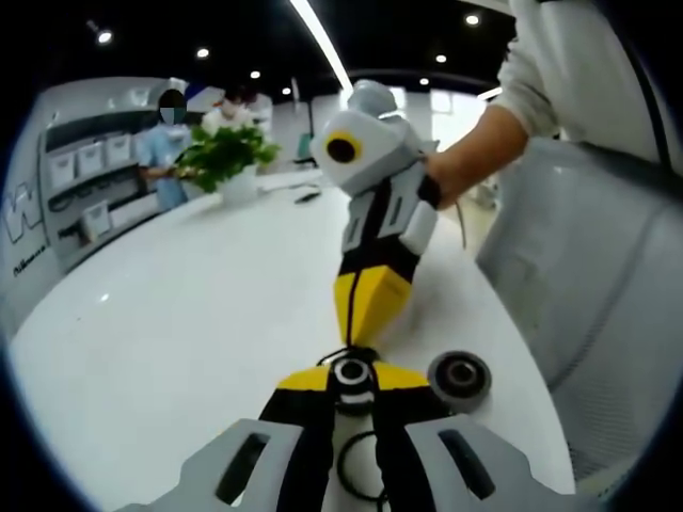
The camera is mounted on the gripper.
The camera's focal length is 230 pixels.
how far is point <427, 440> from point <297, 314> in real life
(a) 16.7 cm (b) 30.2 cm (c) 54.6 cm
(a) 16.7 cm
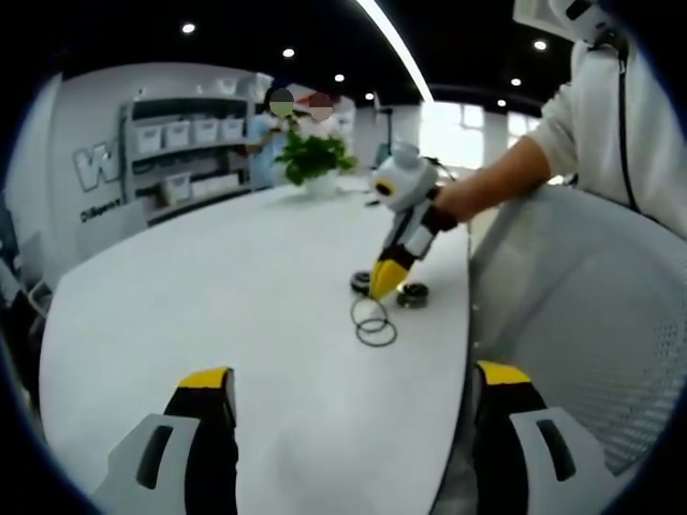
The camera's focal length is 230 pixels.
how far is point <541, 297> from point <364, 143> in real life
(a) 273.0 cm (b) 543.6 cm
(b) 543.6 cm
